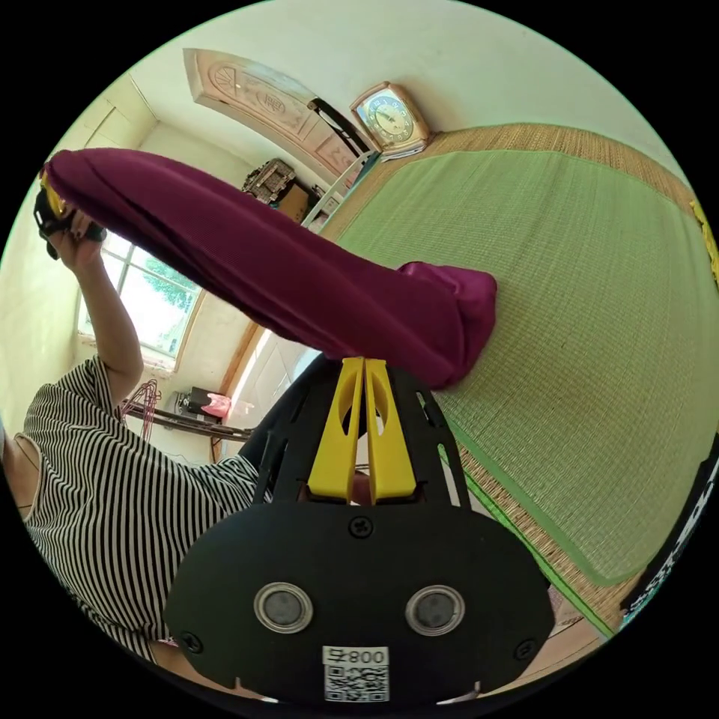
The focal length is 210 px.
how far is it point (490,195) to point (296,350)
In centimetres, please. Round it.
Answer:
182 centimetres
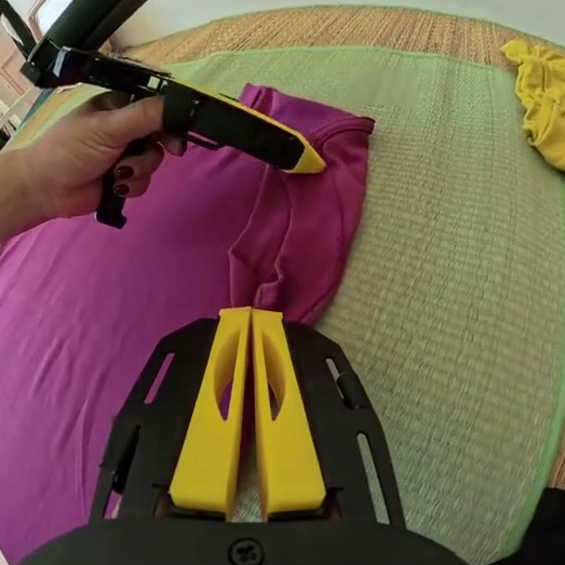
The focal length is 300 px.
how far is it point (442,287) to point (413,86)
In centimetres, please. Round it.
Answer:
25 centimetres
